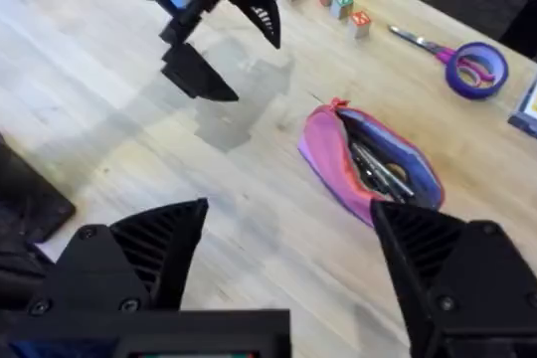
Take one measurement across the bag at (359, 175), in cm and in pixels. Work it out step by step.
Actual span ≈ 12.5 cm
Opposite edges: (337, 198), (399, 136)
Apparent span = √((399 − 337)² + (198 − 136)²) = 88 px
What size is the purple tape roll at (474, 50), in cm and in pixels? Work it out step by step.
Actual span ≈ 10.3 cm
Opposite edges: (455, 91), (498, 49)
Apparent span = √((498 − 455)² + (91 − 49)²) = 60 px
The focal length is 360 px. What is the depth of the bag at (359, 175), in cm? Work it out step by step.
Depth = focal length × actual span ÷ apparent span = 360 × 12.5 ÷ 88 = 51.1 cm
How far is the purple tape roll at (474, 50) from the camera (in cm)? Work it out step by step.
Depth = focal length × actual span ÷ apparent span = 360 × 10.3 ÷ 60 = 61.8 cm
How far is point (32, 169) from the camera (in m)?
0.549
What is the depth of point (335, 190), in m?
0.529
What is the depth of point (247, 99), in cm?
61.5
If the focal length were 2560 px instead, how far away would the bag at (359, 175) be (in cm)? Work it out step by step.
Depth = focal length × actual span ÷ apparent span = 2560 × 12.5 ÷ 88 = 363.6 cm
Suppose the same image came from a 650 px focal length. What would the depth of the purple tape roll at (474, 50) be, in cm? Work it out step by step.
Depth = focal length × actual span ÷ apparent span = 650 × 10.3 ÷ 60 = 111.6 cm
